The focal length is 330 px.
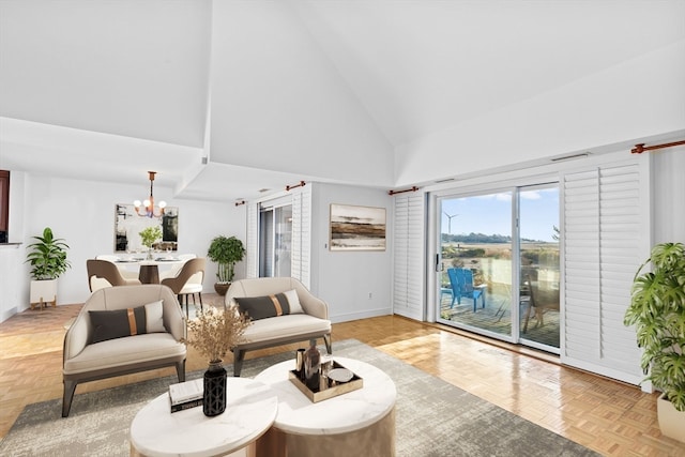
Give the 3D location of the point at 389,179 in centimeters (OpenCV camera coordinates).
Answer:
(77, -81, 547)

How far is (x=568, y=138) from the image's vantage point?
3328 millimetres

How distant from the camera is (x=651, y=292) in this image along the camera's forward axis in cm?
247

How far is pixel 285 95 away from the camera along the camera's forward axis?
4371 mm

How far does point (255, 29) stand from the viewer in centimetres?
394

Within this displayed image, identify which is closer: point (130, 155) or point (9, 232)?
point (130, 155)

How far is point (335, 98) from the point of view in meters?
4.87

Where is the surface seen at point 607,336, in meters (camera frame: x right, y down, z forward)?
(2.67, 1.09, 3.33)

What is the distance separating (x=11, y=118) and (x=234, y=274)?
5.66m

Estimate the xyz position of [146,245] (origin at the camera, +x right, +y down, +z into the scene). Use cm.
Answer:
(-404, 35, 680)

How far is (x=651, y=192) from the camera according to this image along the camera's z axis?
3.06 metres

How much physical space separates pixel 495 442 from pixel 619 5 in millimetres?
3451

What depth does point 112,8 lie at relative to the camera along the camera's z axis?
3391 mm

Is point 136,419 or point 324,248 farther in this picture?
point 324,248

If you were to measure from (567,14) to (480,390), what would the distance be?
3.39 meters

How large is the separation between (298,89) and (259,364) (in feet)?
11.4

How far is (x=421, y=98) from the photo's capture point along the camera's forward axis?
4480 mm

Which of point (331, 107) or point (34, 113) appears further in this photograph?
point (331, 107)

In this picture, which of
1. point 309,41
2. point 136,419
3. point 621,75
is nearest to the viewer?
point 136,419

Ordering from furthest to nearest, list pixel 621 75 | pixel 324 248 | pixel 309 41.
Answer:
pixel 324 248, pixel 309 41, pixel 621 75

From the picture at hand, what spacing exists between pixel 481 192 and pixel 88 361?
189 inches

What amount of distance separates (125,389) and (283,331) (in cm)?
148

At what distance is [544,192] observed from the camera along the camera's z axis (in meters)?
4.13
